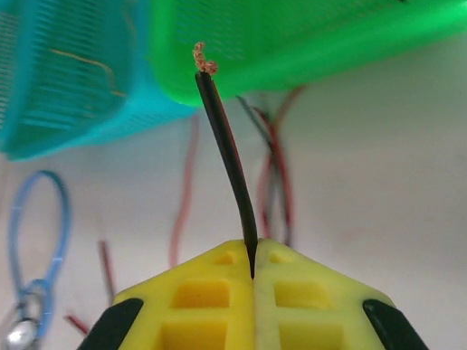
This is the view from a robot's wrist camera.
you're the gripper. is the green basket seen at (340, 16) less than 0.3m from your fingertips? (Y/N)

Y

